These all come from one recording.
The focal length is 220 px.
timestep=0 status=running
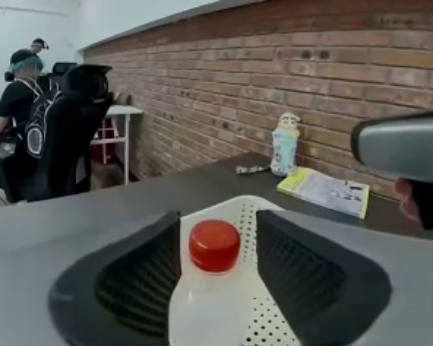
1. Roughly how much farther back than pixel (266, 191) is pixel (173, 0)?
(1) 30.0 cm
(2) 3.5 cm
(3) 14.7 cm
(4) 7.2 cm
(1)
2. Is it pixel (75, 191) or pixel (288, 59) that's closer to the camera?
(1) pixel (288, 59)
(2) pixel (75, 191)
(1)
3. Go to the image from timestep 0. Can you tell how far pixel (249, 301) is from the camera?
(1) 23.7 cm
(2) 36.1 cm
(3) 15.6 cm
(2)
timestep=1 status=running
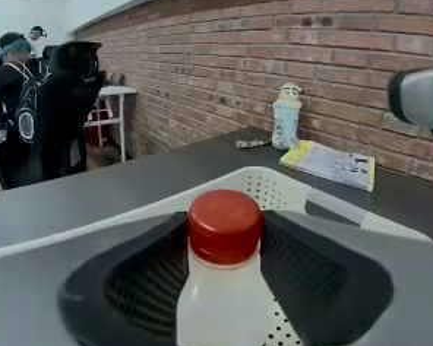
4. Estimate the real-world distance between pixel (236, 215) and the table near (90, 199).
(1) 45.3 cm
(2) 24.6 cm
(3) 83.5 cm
(1)
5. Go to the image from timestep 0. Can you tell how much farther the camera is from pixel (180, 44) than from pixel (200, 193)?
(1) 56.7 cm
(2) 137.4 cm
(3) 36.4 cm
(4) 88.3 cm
(1)
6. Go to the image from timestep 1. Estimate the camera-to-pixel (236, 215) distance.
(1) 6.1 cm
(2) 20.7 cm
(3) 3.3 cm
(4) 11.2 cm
(4)
